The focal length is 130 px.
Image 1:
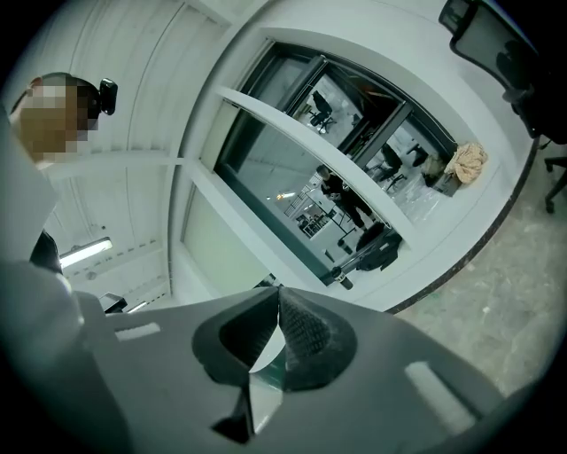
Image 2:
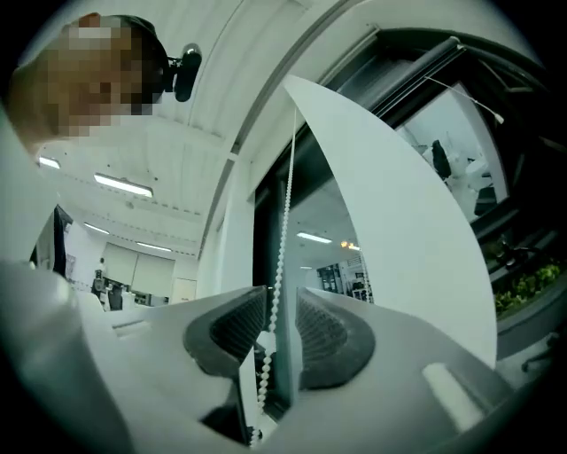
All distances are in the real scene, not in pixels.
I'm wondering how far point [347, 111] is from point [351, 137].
0.05 m
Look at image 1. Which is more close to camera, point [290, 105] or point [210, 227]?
Point [290, 105]
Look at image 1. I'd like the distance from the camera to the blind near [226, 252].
1.58 m
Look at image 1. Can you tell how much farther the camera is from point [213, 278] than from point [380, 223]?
0.88 m
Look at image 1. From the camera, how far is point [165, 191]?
1.35 m
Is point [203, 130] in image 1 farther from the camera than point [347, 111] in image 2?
Yes
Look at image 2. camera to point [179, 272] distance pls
4.05 m
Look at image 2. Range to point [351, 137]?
0.13 m
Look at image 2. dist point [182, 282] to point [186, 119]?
5.07 m
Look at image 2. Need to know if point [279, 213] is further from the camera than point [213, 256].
No
